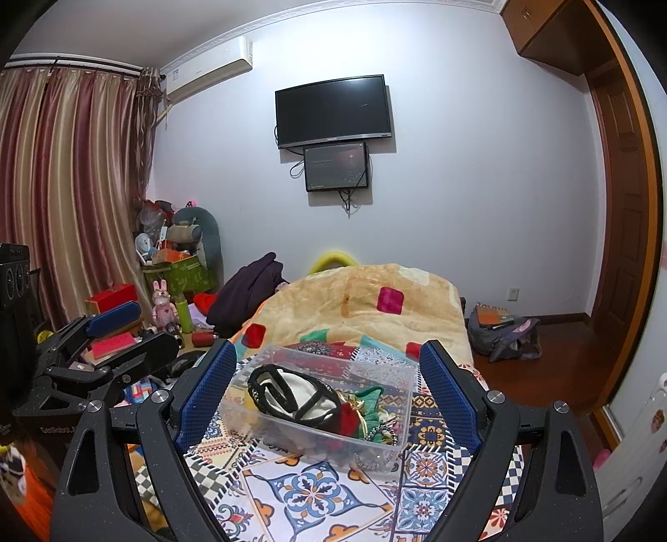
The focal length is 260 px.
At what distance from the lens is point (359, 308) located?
82.9 cm

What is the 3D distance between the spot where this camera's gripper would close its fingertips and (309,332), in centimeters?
67.6

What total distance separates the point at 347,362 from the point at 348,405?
0.326 ft

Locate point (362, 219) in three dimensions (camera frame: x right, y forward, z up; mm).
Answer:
(235, 1596, 363)

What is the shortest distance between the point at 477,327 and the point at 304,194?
4.478 feet

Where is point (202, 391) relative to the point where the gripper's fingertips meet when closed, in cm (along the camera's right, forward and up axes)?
(-4.7, -4.8, -0.6)

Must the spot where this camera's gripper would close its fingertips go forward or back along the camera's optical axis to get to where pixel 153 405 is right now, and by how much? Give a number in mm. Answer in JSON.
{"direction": "back", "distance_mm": 63}

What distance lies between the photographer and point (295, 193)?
1.650m

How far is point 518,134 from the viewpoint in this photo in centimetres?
113.2

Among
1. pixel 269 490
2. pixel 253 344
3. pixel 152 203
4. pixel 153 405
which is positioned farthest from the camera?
pixel 152 203

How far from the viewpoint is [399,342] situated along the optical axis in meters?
0.677

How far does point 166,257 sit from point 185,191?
0.701m

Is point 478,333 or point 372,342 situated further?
point 478,333

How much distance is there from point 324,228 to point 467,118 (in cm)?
121.2

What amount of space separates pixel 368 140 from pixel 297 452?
159.6cm

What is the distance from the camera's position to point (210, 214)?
1.790 metres

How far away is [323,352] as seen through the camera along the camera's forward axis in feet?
1.836

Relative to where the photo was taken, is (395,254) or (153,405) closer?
(153,405)

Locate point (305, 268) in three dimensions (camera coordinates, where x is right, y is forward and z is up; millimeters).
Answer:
(-142, 1800, 58)

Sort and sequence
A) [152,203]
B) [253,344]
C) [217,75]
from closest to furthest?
[253,344], [217,75], [152,203]

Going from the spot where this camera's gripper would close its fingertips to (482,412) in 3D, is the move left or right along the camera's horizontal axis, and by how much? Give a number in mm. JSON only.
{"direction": "right", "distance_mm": 53}

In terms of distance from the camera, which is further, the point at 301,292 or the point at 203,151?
the point at 203,151

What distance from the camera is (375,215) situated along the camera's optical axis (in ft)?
5.138

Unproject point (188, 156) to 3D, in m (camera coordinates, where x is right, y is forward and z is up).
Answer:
(-1.135, 1.751, 0.997)

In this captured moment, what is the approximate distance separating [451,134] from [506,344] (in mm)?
1285

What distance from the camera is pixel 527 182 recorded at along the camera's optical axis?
1.216 m

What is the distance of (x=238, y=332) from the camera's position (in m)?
0.872
